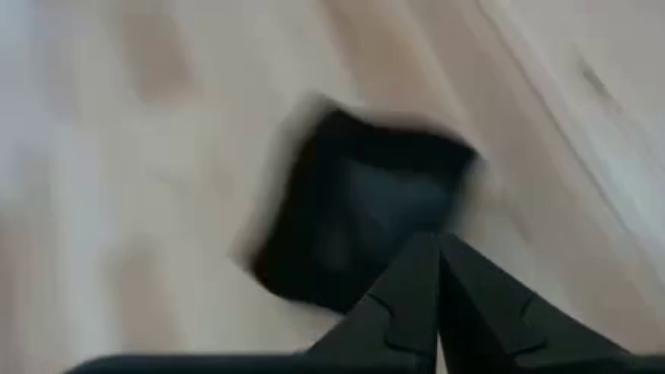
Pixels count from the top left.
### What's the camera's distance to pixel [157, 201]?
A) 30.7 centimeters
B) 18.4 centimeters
A

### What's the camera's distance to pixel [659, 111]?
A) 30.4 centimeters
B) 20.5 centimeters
B

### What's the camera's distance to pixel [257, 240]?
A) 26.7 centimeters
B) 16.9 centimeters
A

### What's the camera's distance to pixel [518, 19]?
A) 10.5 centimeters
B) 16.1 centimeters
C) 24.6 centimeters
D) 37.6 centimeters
C

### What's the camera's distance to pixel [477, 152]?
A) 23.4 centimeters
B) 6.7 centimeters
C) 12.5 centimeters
A

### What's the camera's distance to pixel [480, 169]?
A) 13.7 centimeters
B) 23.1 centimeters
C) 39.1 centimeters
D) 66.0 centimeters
B

